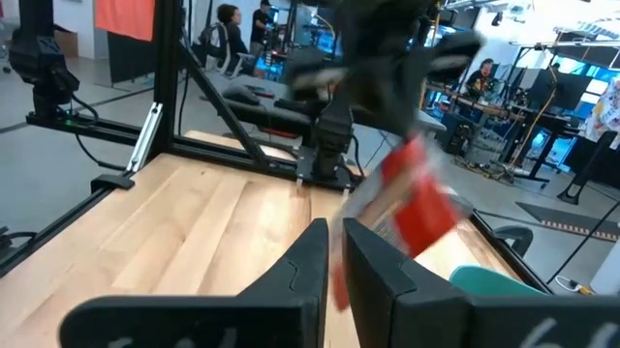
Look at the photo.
- Need depth of the spot at (38,312) from the camera.
- It's roughly 30 centimeters from the lens.
- From the camera's point of view, how much farther is the spot at (80,37) than the spot at (488,238)?
- Roughly 319 centimeters farther from the camera.
- i need the depth for the spot at (32,290)
- About 32 centimeters from the camera.
- I'd like the distance from the camera to the spot at (466,158).
- Roughly 441 centimeters from the viewpoint.
- Camera-to-spot at (509,47) range?
- The spot at (509,47) sits about 431 centimeters away.
- Taking depth into account, what's the distance between the spot at (38,312) and the spot at (488,238)?
- It's about 74 centimeters.
- Give me the range from the camera to the spot at (140,101).
- About 341 centimeters.
- How much distance lies between the spot at (32,290) and the spot at (466,158), point to point?
- Around 482 centimeters.
